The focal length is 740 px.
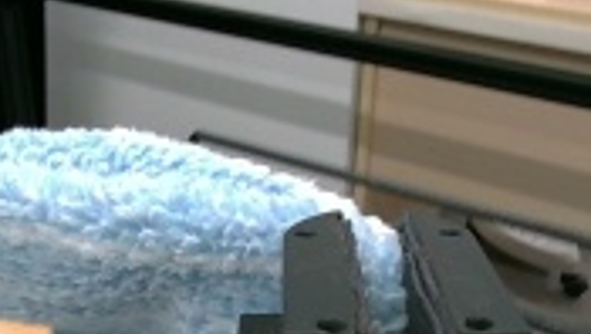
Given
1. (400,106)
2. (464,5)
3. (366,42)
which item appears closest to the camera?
(366,42)

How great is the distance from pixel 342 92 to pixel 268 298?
4.650ft

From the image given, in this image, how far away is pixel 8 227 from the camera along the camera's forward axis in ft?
0.46

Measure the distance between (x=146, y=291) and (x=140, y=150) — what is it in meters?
0.03

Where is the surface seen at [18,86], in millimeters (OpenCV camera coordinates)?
(-598, -173, 1610)

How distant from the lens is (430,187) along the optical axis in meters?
1.54

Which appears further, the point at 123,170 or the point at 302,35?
the point at 302,35

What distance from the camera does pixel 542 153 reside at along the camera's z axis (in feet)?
4.54

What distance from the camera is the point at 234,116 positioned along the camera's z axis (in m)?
1.70

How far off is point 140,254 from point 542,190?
137.8cm

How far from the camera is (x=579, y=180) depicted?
1.36 metres

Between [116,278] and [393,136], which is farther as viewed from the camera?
[393,136]

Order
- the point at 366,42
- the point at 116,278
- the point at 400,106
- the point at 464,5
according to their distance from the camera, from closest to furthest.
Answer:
the point at 116,278 < the point at 366,42 < the point at 464,5 < the point at 400,106

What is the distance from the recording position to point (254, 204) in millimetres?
120

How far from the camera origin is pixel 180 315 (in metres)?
0.13

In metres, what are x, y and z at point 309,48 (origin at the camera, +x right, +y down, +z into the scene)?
(0.022, -0.185, 1.181)

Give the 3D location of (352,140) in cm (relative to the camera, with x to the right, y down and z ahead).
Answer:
(12.1, -5.5, 155.8)

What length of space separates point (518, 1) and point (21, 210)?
1290mm

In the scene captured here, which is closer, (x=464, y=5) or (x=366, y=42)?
(x=366, y=42)

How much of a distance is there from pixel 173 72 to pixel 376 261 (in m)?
1.70

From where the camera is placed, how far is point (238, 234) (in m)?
0.12

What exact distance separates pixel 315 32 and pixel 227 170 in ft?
3.48

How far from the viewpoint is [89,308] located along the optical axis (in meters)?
0.14
